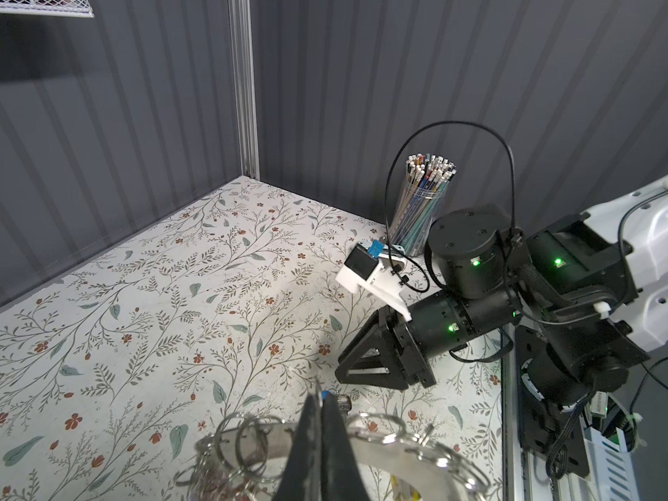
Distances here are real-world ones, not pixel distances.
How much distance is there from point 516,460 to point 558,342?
143 millimetres

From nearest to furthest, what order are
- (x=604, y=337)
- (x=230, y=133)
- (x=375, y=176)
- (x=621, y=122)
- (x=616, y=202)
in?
(x=616, y=202) → (x=604, y=337) → (x=621, y=122) → (x=375, y=176) → (x=230, y=133)

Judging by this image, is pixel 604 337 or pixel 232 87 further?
pixel 232 87

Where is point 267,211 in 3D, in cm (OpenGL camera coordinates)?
(-16.6, 9.1, -69.1)

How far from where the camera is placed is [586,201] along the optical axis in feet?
1.827

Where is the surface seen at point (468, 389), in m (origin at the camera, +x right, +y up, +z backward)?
(0.189, -0.184, -0.410)

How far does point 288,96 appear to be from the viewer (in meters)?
0.703

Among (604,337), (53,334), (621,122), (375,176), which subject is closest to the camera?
(604,337)

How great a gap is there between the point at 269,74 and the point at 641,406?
2.955 feet

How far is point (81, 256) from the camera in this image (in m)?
0.511

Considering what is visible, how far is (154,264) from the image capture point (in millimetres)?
512

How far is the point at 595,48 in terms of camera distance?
45.3cm

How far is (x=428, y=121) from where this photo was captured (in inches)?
23.57

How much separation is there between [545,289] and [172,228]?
25.33 inches

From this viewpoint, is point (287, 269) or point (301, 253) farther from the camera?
point (301, 253)

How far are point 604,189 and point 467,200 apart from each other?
222mm

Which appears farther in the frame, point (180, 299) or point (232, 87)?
point (232, 87)

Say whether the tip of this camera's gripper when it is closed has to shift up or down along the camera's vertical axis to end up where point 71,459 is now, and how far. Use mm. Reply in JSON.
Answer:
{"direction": "down", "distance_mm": 160}

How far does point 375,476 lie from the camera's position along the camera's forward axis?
12.46 inches

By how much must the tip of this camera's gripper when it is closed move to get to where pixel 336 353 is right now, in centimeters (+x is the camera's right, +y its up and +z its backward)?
(0.8, -9.4, -33.1)

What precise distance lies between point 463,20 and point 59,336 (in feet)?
2.605

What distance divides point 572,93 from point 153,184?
2.655 ft

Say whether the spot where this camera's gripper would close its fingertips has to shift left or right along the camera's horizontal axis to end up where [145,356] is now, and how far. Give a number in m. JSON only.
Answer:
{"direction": "left", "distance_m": 0.260}

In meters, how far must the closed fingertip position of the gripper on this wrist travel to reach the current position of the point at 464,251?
0.203

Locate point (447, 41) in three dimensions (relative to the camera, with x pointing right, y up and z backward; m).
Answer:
(0.203, 0.353, -0.520)

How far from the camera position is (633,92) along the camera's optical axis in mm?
460

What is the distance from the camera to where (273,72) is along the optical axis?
2.261 feet
